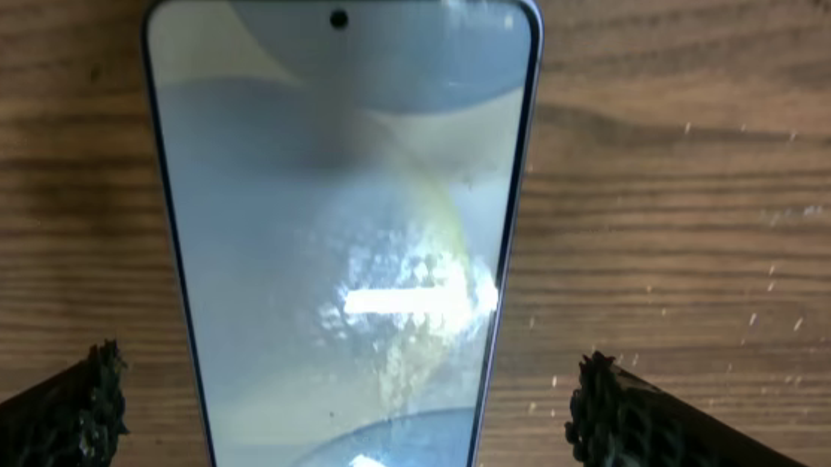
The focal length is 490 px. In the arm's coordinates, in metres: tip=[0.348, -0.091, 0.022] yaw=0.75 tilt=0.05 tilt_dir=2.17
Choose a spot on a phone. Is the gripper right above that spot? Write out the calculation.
Phone: pixel (342, 99)
Going straight down, the gripper lands at: (350, 316)
Error right in the image ≈ -0.002 m
Error up in the image ≈ 0.051 m
Image right, in the arm's axes = (cos(yaw), sin(yaw)) = (cos(0.75), sin(0.75)) = (0.732, 0.682)
Image up, in the arm's axes = (-sin(yaw), cos(yaw)) = (-0.682, 0.732)
Move = error right · image right + error up · image up = -0.002 · (0.732, 0.682) + 0.051 · (-0.682, 0.732) = (-0.036, 0.036) m
Goal = tip + move = (0.348, -0.091) + (-0.036, 0.036) = (0.312, -0.055) m
Distance to move = √((-0.036)² + 0.036²) = 0.051 m
Lined up (within 0.02 m)? 0.051 ≥ 0.02, so no
